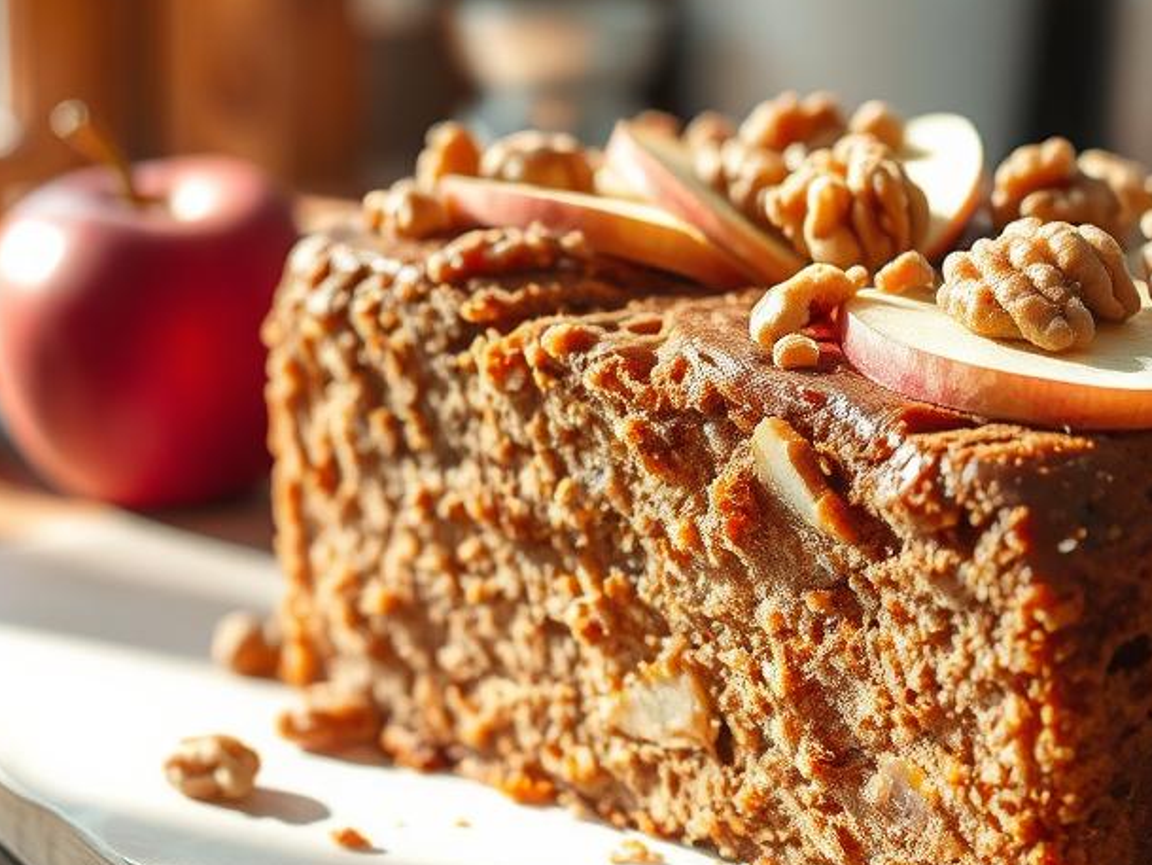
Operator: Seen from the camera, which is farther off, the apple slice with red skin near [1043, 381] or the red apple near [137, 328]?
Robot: The red apple.
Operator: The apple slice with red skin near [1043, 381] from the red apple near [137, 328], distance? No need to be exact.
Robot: 0.30 m.
